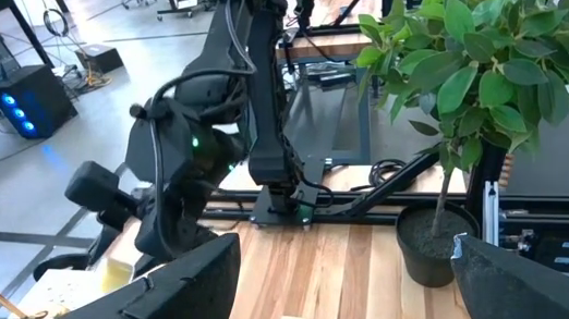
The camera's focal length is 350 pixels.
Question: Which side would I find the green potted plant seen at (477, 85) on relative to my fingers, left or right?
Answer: Pretty sure it's right.

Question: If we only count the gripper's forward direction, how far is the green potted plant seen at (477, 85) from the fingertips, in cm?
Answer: The green potted plant seen at (477, 85) is 23.6cm ahead.

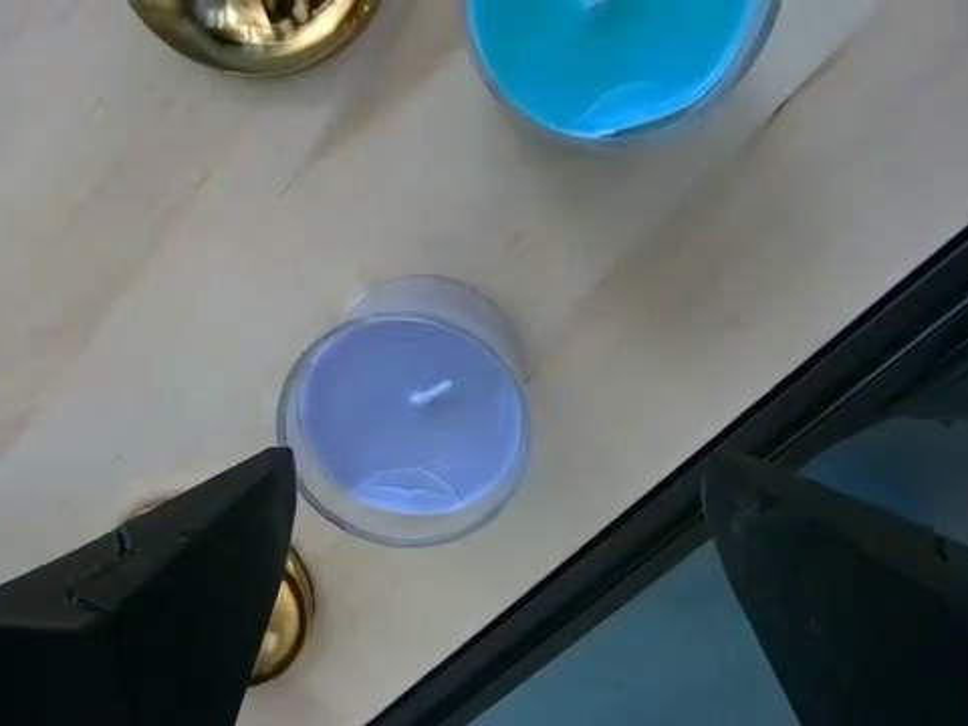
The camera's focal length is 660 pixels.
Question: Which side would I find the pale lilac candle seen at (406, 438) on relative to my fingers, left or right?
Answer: Pretty sure it's left.

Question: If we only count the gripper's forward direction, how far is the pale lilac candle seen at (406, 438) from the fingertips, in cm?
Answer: The pale lilac candle seen at (406, 438) is 3.0cm ahead.

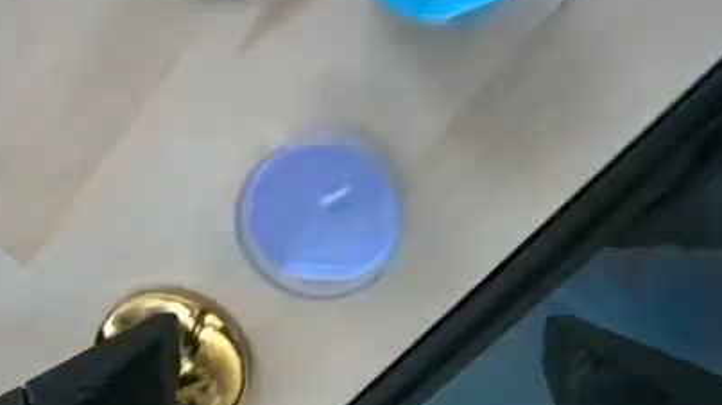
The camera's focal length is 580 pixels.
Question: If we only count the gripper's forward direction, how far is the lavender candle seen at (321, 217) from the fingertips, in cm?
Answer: The lavender candle seen at (321, 217) is 8.0cm ahead.

